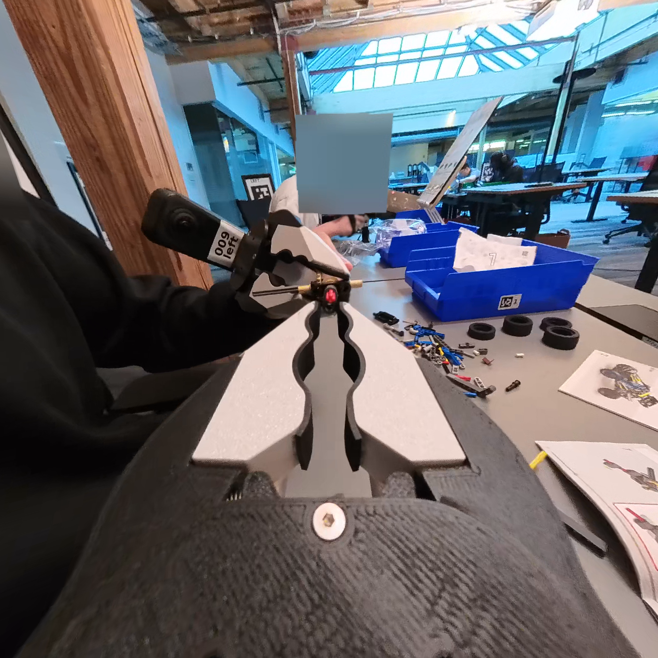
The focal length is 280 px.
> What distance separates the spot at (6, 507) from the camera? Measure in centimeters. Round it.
17 cm
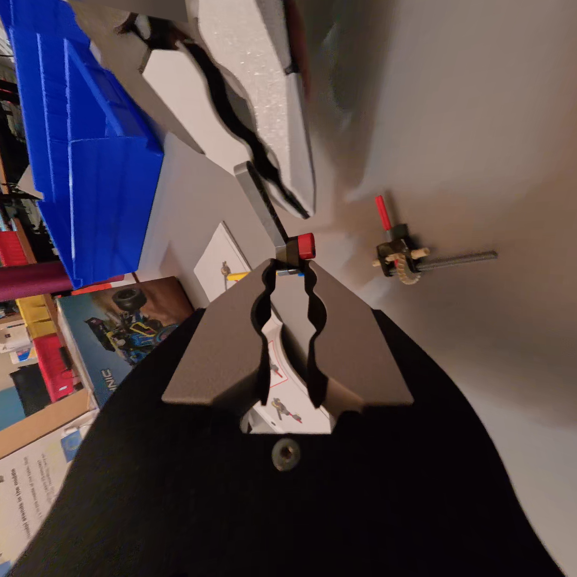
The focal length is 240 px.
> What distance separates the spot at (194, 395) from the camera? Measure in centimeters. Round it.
6 cm
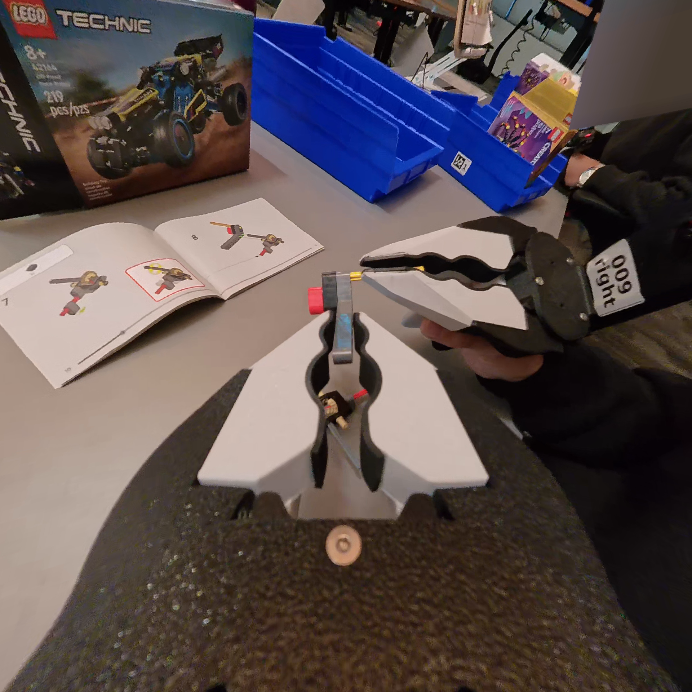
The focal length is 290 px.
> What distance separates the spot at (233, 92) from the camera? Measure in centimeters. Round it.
30 cm
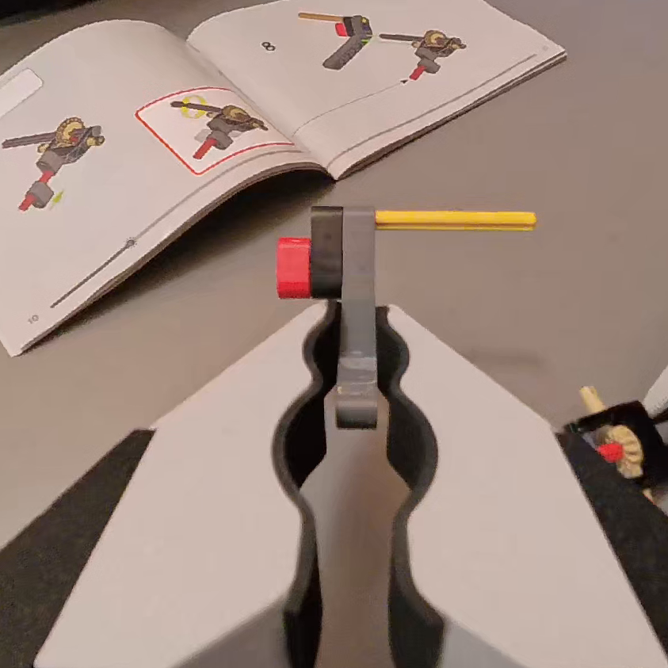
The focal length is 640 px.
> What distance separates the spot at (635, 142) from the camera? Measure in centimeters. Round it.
27 cm
